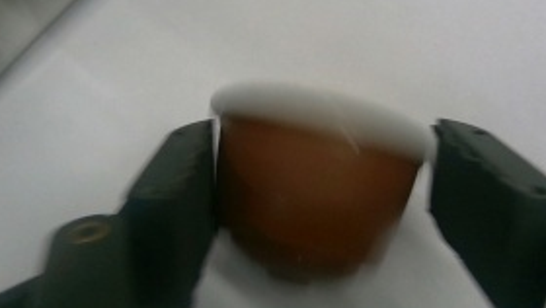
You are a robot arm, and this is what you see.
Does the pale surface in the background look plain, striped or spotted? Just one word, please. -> Plain
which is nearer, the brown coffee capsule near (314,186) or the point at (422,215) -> the brown coffee capsule near (314,186)
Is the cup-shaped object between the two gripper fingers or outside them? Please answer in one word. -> Between
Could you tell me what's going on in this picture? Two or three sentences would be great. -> A small brown, cup-shaped object with a pale rim, which looks like a coffee capsule, sits between two dark gripper fingers. Behind it is a plain whitish surface, with a greyish edge in the top left corner. The picture is rather blurry.
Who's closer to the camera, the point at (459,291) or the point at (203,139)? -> the point at (203,139)
